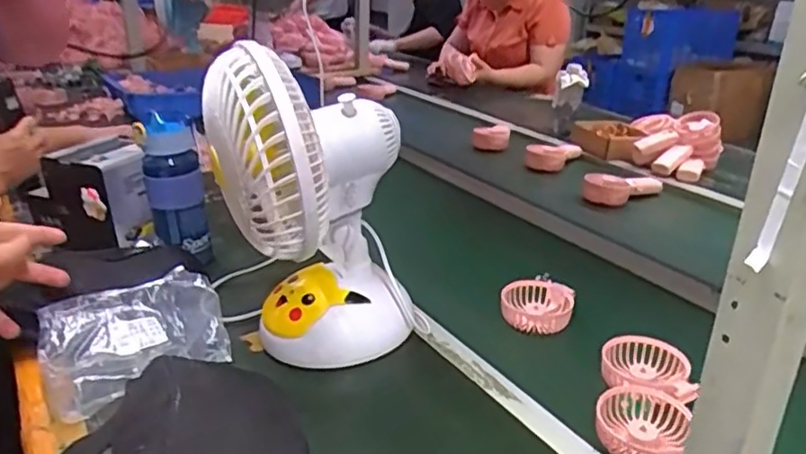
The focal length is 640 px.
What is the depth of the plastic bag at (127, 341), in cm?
68.7
